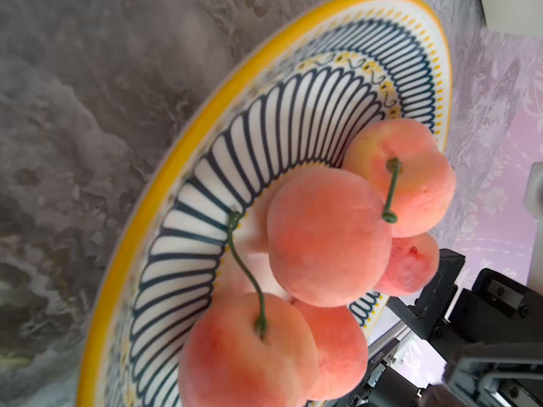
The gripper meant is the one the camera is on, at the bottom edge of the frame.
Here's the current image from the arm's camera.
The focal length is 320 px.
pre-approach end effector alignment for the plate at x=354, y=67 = 3.1 centimetres to the right and 8.2 centimetres up.
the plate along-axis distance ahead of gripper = 6.8 centimetres.
